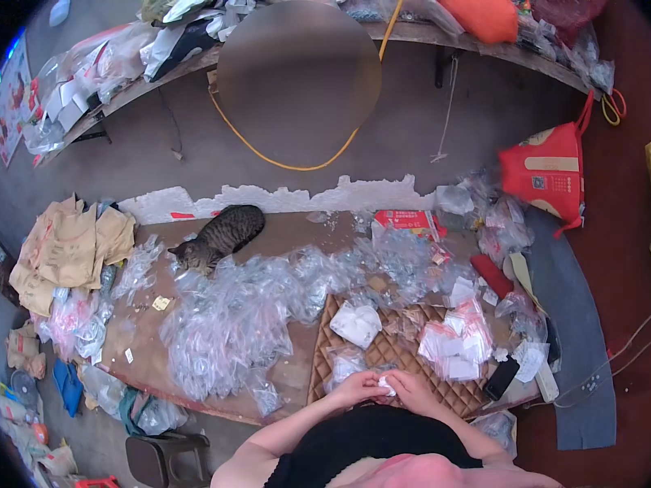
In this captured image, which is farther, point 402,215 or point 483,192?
point 402,215

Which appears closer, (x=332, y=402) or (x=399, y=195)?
(x=332, y=402)

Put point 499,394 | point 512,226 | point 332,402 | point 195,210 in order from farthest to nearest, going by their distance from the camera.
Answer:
point 195,210 → point 512,226 → point 499,394 → point 332,402

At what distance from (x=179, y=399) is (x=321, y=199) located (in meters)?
1.01

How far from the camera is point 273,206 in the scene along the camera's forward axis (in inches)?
43.40

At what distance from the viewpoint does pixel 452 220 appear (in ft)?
3.00

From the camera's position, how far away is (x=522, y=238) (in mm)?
723

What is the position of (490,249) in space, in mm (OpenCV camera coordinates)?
(634, 18, 817)

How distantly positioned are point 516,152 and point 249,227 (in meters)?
1.04

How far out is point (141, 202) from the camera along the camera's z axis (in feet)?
3.70

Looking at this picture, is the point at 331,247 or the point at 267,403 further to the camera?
the point at 331,247

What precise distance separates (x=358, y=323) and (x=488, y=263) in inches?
22.74

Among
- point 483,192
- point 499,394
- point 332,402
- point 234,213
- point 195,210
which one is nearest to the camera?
point 332,402

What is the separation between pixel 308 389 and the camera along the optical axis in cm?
64.1

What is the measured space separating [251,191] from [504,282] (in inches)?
43.86

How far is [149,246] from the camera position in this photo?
1.13m

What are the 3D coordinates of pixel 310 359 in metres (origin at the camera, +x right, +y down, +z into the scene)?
(-0.049, 0.352, 0.711)

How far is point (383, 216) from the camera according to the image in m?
1.05

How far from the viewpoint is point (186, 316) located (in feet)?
2.66

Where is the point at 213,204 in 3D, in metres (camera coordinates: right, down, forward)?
(-0.547, -0.195, 1.128)

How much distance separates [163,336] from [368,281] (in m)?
0.84

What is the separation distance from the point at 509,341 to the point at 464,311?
0.21m

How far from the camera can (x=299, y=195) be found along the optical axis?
3.511 feet
